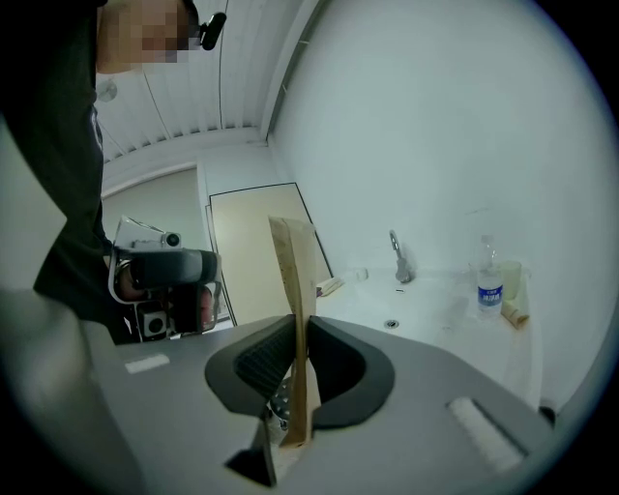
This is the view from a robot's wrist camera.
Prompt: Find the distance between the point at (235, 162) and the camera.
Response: 1.68 m

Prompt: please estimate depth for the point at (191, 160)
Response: 1.51 m

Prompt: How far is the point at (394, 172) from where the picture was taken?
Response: 0.60 m

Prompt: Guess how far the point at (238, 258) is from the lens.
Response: 1.17 m

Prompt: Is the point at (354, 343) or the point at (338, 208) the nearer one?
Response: The point at (354, 343)

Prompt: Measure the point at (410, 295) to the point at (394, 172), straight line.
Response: 0.58 m

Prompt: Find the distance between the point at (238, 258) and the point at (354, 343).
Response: 1.26 m

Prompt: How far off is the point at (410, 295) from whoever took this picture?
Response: 0.56 m

